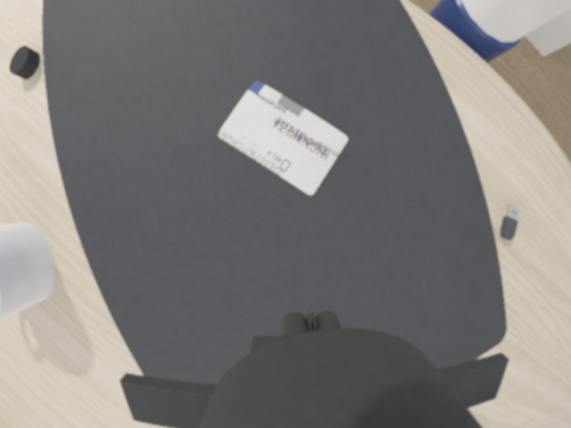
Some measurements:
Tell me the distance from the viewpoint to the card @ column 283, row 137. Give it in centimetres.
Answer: 21.6
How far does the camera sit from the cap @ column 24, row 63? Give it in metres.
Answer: 0.186
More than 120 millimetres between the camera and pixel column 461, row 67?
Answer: yes
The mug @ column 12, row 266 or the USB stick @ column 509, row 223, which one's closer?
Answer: mug
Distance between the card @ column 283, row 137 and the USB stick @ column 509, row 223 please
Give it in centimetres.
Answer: 21.9
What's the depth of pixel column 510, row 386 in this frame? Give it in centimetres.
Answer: 23.9
